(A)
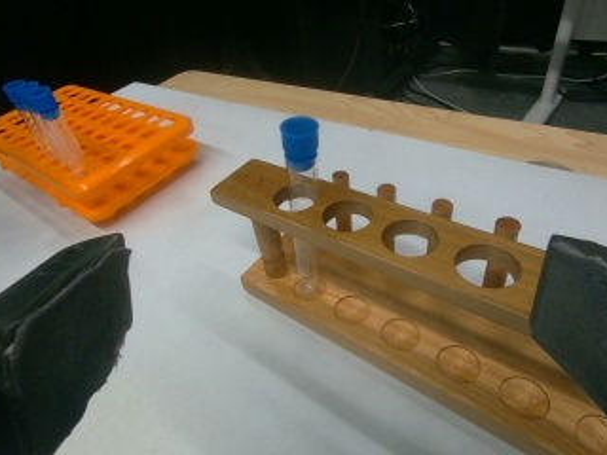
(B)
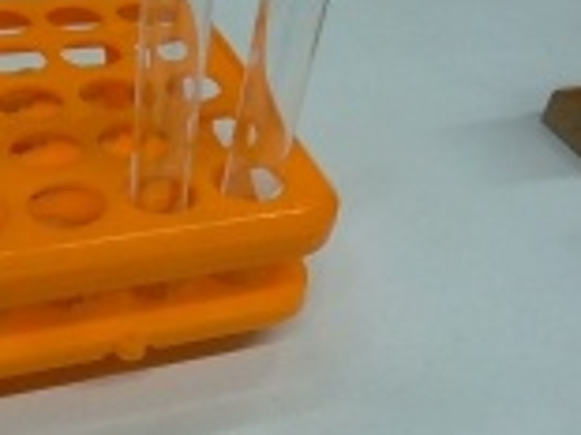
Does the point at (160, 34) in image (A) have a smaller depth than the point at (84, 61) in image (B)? no
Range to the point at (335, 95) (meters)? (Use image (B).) approximately 0.34 meters
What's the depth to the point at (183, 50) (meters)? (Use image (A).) approximately 1.46 meters
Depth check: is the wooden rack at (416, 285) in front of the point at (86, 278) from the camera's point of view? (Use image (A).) no
